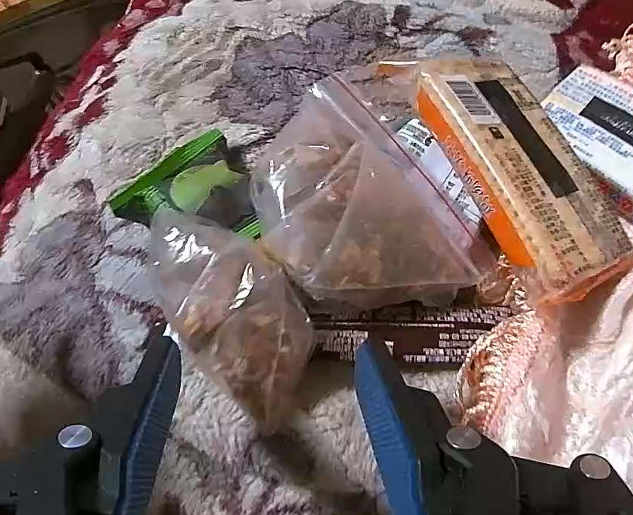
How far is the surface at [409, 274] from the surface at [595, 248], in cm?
7 centimeters

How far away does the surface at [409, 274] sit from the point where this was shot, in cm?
16 centimeters

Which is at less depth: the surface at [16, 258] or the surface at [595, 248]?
the surface at [595, 248]

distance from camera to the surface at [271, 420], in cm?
14 centimeters

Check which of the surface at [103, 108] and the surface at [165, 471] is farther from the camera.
the surface at [103, 108]

